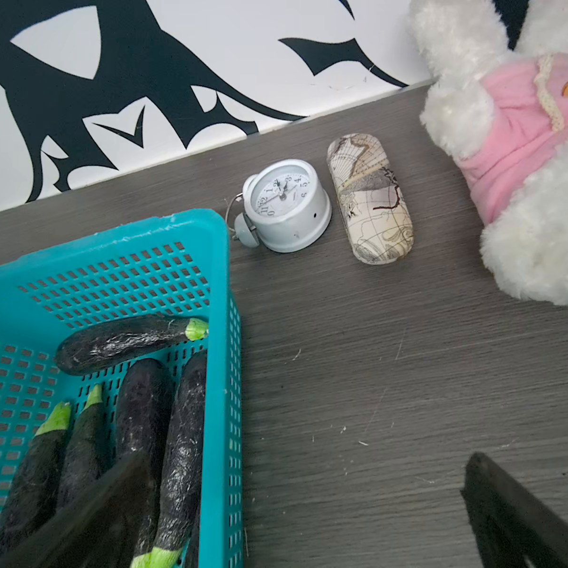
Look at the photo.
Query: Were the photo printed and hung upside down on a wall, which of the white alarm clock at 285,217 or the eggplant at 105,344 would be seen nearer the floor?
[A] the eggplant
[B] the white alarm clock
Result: [B] the white alarm clock
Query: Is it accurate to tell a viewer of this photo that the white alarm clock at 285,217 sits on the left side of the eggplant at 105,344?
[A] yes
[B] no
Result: [B] no
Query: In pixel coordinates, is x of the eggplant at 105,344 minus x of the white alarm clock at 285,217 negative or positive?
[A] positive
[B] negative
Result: [B] negative
